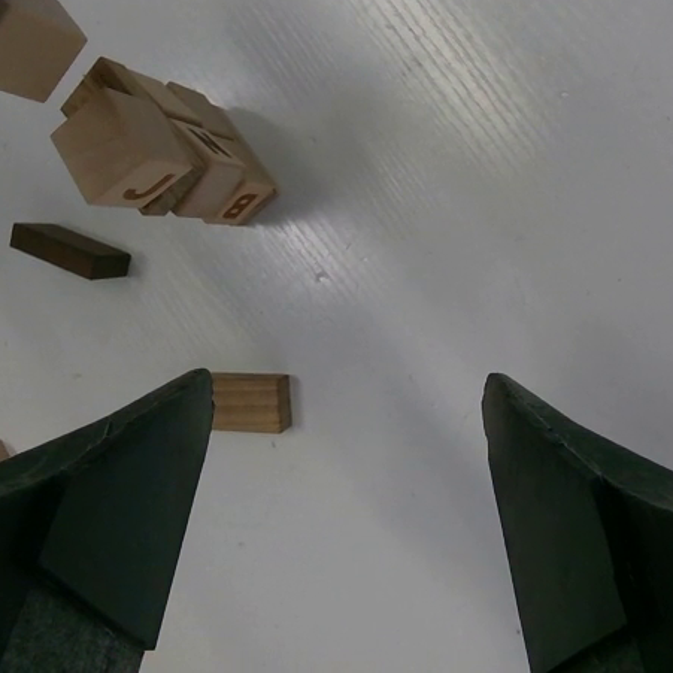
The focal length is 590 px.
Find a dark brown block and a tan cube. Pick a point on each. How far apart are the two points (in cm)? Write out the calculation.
Dark brown block: pixel (51, 243), depth: about 32.5 cm
Tan cube: pixel (8, 38), depth: about 17.9 cm
Offset in the image plane: about 8.0 cm
Depth offset = 32.5 - 17.9 = 14.6 cm
Straight-line distance = sqrt(offset in the image plane^2 + depth offset^2) = sqrt(8.0^2 + 14.6^2) = 16.6 cm
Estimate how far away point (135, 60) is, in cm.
32.7
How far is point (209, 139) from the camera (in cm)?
26.3
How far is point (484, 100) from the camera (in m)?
0.277
